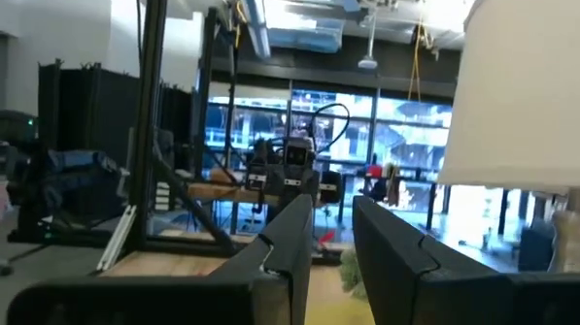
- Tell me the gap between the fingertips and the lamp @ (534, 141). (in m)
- Approx. 0.207 m.
